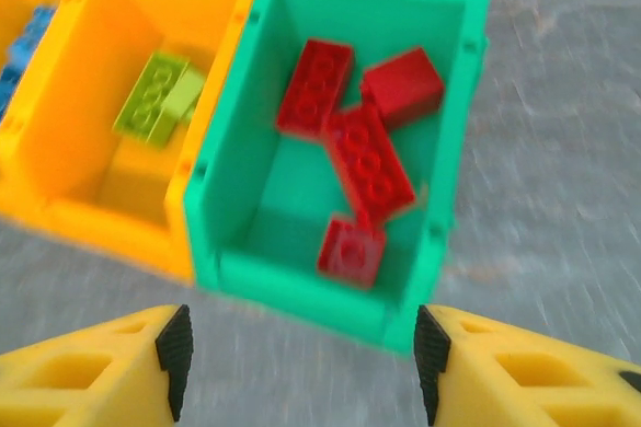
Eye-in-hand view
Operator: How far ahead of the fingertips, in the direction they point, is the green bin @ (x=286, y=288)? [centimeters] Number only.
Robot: 9.9
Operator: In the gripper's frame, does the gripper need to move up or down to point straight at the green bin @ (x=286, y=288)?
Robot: down
